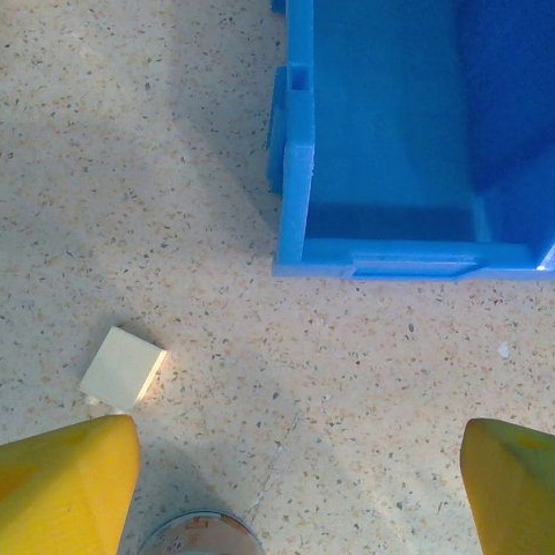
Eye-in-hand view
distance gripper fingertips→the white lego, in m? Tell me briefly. It measures 0.179m.
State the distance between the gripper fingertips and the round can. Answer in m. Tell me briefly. Looks like 0.159m.
